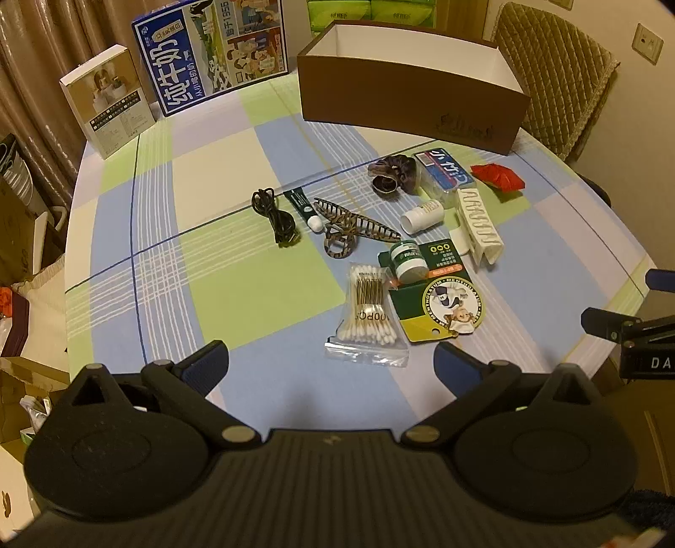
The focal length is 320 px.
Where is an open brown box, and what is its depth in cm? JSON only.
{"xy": [411, 105], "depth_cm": 41.4}
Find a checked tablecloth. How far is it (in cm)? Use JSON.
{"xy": [211, 269], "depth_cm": 34.3}
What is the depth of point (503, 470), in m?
0.044
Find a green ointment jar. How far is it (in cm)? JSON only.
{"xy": [407, 261], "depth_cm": 30.0}
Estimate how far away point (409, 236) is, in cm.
35.5
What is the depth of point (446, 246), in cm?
34.1
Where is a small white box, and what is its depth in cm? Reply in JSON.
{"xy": [107, 101], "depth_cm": 41.0}
